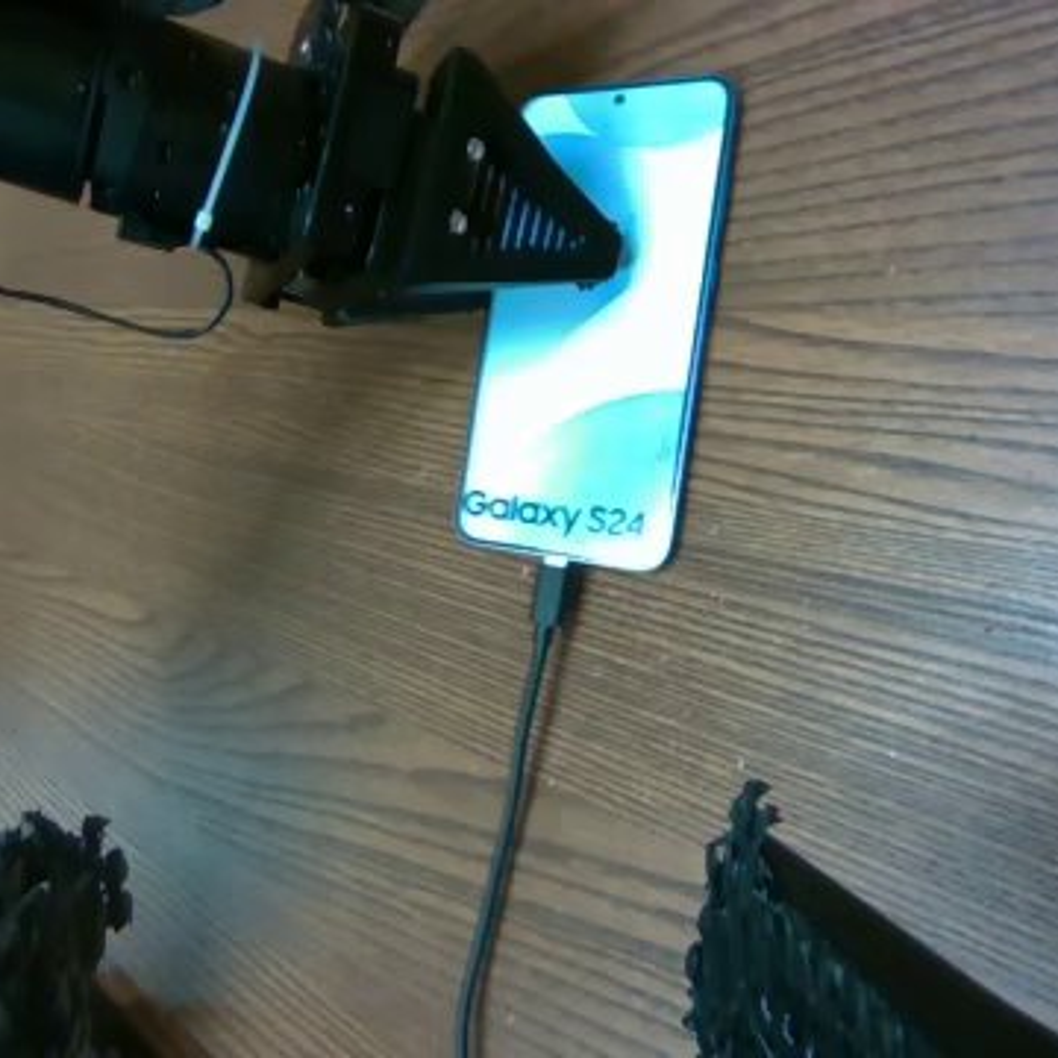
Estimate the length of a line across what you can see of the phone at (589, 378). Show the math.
Actual size ~ 15.9 cm
Endpoints: (560, 555), (638, 86)
Apparent size = sqrt((638 - 560)**2 + (555 - 86)**2) = 475 px
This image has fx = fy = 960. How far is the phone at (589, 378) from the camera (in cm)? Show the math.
Depth = focal length * actual size / apparent size = 960 * 15.9 / 475 = 32.1 cm
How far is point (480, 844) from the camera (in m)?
0.34
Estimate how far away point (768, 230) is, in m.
0.29
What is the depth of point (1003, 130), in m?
0.25
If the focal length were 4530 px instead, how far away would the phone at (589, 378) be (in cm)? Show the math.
Depth = focal length * actual size / apparent size = 4530 * 15.9 / 475 = 151.6 cm
